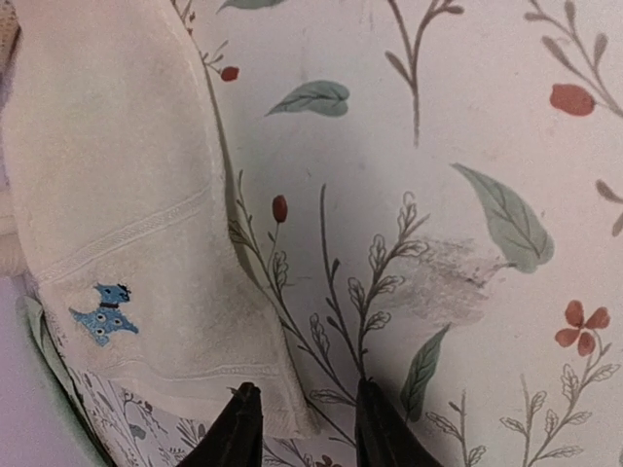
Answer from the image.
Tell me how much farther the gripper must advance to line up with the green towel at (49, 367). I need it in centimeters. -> 13.0 cm
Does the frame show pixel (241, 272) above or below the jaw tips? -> above
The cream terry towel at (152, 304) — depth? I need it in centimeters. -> 13.3 cm
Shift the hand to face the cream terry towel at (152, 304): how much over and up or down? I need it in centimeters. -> 6.9 cm left, then 0.0 cm up
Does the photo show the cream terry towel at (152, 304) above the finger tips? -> yes
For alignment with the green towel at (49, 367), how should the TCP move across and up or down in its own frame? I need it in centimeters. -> 31.6 cm left, then 19.2 cm down
